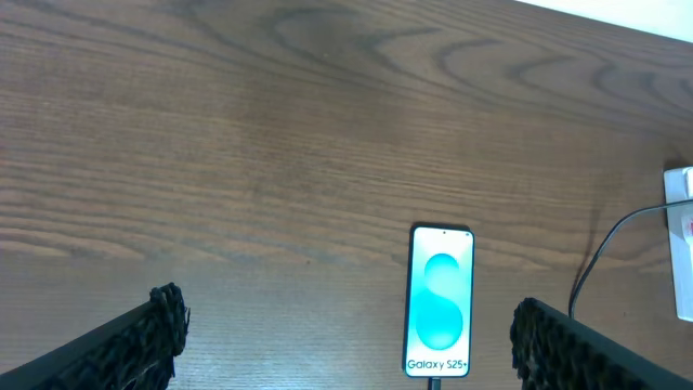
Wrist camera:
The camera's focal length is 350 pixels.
Input: Find the distance between the point at <86, 217> and the camera. (in centimeters)
Output: The camera is 31.4 centimetres from the point at <86, 217>.
Input: Estimate depth: the point at <413, 194>. (in centimeters)
Output: 39.5 centimetres.
Input: the point at <74, 306> or the point at <480, 271> nearer to camera
Output: The point at <74, 306>, it seems.
